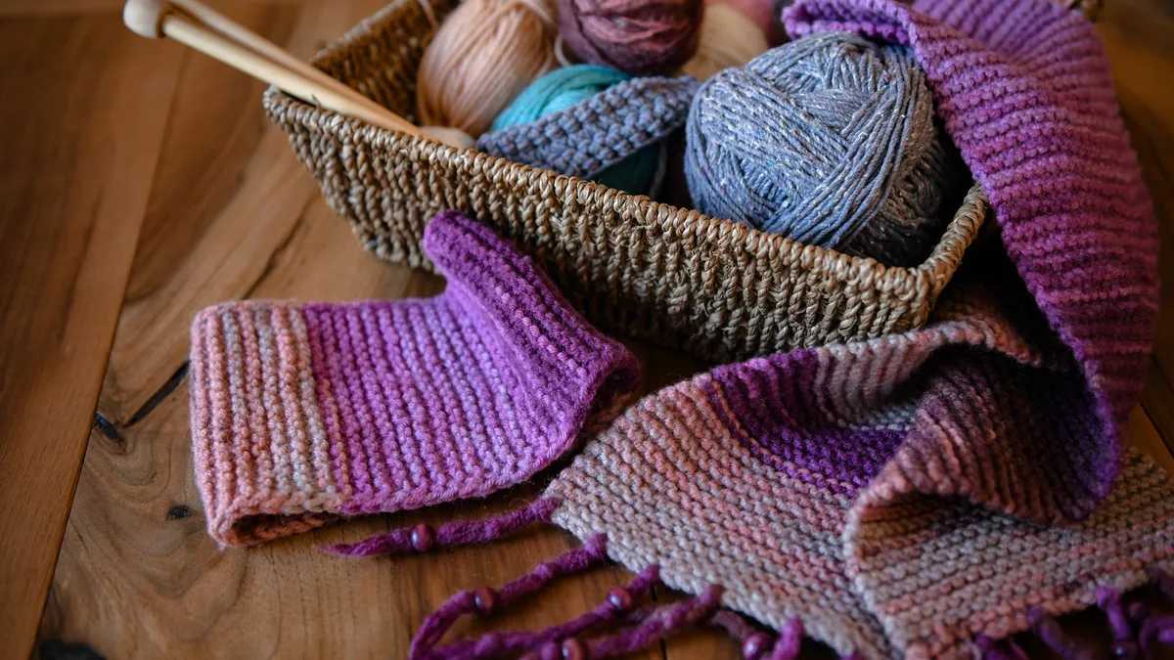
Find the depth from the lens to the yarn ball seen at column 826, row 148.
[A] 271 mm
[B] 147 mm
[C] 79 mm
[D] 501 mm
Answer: [D]
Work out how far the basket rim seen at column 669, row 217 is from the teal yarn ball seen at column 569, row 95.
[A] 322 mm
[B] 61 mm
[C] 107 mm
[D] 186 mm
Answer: [C]
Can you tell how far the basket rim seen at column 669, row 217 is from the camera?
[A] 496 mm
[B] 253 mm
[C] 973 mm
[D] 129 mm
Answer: [A]
